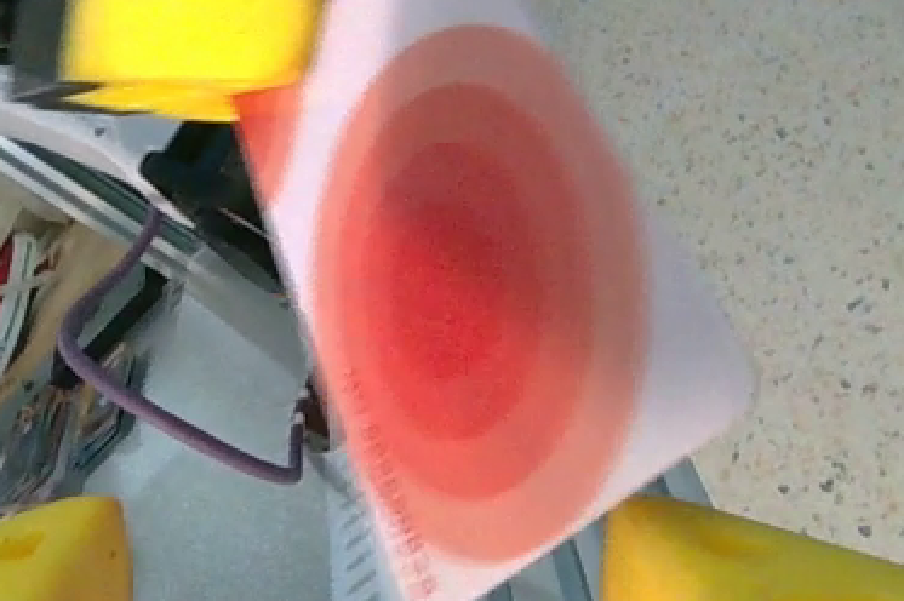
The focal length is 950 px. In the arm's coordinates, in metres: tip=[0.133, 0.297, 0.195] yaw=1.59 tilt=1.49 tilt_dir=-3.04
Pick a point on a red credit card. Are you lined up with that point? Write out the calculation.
Red credit card: at (468, 304)
Spot straight below the gripper: (418, 576)
Error right in the picture ≈ 0.021 m
Error up in the picture ≈ 0.014 m
Picture right, in the arm's axes = (cos(yaw), sin(yaw)) = (cos(1.59), sin(1.59)) = (-0.019, 1.000)
Picture up, in the arm's axes = (-sin(yaw), cos(yaw)) = (-1.000, -0.019)
Move = error right · picture right + error up · picture up = 0.021 · (-0.019, 1.000) + 0.014 · (-1.000, -0.019) = (-0.014, 0.021) m
Goal = tip + move = (0.133, 0.297) + (-0.014, 0.021) = (0.119, 0.318) m
Distance to move = √((-0.014)² + 0.021²) = 0.025 m
Lined up (within 0.02 m)? 0.025 ≥ 0.02, so no
